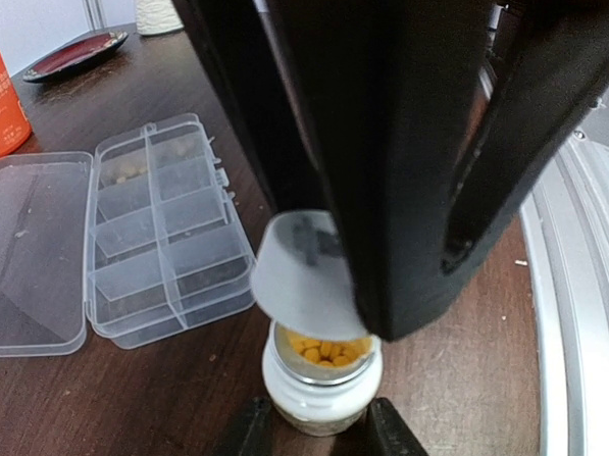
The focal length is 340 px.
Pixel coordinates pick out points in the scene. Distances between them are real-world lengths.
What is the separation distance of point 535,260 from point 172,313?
155 mm

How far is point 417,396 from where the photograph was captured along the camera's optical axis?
99 millimetres

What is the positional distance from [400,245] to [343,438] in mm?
85

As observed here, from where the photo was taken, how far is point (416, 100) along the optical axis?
0.070ft

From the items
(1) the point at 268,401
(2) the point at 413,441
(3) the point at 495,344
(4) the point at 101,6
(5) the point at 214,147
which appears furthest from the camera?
(4) the point at 101,6

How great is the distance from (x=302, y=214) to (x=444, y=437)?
8.6 centimetres

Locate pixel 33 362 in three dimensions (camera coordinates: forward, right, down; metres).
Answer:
(0.105, -0.114, 0.055)

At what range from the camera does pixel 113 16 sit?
0.582 m

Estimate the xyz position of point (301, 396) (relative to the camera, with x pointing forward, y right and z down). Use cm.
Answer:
(6.7, -0.1, 3.6)

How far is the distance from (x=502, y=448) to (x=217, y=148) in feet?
0.660

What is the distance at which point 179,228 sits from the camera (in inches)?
5.79

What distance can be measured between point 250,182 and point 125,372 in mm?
109

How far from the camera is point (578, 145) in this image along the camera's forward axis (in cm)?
20.0

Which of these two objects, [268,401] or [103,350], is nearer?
[268,401]

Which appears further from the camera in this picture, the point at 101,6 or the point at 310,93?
the point at 101,6

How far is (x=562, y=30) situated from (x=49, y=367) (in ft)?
0.575

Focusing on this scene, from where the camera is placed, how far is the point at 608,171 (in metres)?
0.179

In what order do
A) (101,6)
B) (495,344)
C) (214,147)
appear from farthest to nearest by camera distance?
(101,6) → (214,147) → (495,344)

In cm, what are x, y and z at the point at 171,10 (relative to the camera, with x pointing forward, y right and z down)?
(38.6, -18.5, -29.9)

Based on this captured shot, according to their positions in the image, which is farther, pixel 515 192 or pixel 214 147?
pixel 214 147

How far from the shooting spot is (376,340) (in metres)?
0.066

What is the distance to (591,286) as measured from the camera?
12.1cm

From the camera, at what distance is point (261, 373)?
0.352 ft
